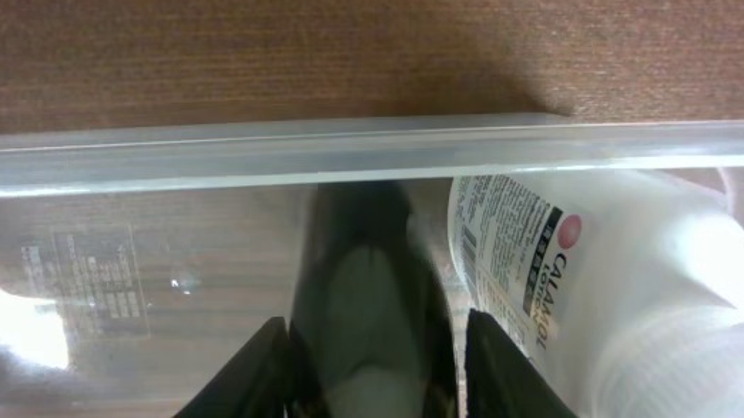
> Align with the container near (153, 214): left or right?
Left.
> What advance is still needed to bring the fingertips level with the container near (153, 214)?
Approx. 79 millimeters.
